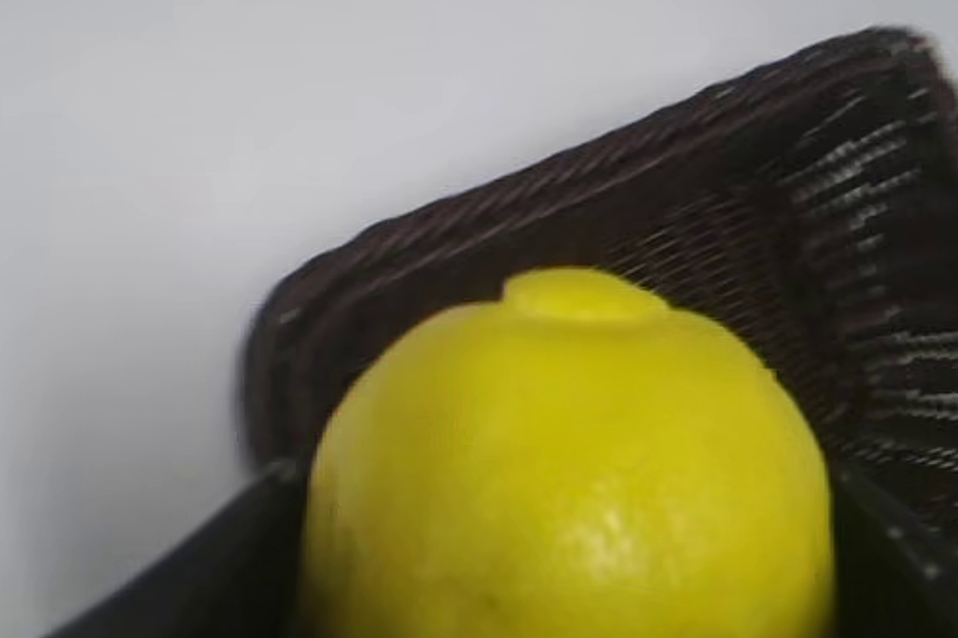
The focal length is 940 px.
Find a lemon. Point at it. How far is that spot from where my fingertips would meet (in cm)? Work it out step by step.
Where the fingertips would meet: pixel (557, 525), depth ≈ 12.0 cm
Lemon: pixel (567, 558), depth ≈ 8.4 cm
Forward = object depth − fingertip depth = 8.4 − 12.0 = -3.6 cm
Right of the fingertips ≈ 0.0 cm
Down from the fingertips ≈ -0.7 cm
Distance = √(forward² + right² + down²) = √((-3.6)² + 0.0² + (-0.7)²) = 3.7 cm
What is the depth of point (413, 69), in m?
0.394
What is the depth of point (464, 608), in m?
0.085
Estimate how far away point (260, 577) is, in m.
0.096
